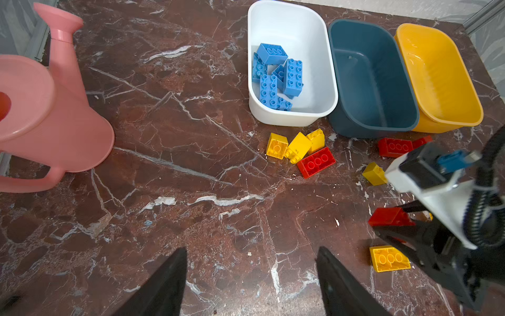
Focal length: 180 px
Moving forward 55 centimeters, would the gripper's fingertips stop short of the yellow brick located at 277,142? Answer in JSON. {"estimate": false}
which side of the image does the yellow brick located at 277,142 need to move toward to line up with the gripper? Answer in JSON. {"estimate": "left"}
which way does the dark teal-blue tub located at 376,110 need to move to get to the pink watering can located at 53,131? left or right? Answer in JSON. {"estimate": "left"}
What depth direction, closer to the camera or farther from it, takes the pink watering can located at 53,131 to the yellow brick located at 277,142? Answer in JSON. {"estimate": "farther"}
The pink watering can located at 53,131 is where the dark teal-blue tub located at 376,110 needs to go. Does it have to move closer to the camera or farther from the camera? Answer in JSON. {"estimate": "closer"}
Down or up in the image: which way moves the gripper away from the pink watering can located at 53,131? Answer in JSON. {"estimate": "down"}
